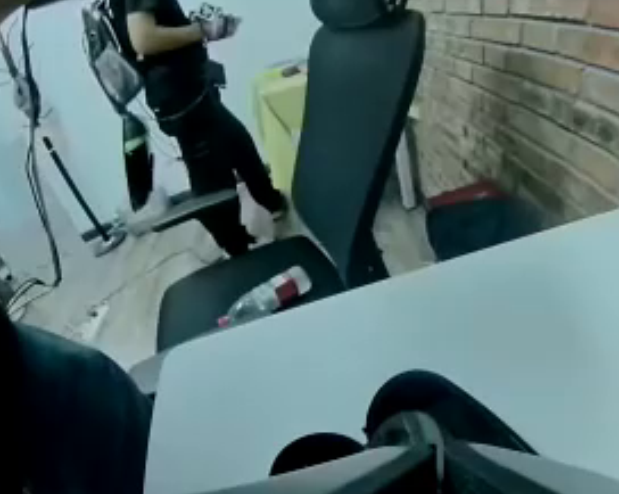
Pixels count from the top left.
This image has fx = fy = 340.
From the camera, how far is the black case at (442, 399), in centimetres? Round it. 18 cm
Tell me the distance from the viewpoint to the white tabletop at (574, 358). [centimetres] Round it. 19 cm
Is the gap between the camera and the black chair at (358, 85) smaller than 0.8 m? yes
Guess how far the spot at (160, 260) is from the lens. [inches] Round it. 89 in
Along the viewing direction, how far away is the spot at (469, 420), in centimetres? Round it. 16 cm
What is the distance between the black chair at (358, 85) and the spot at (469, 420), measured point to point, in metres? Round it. 0.56 m
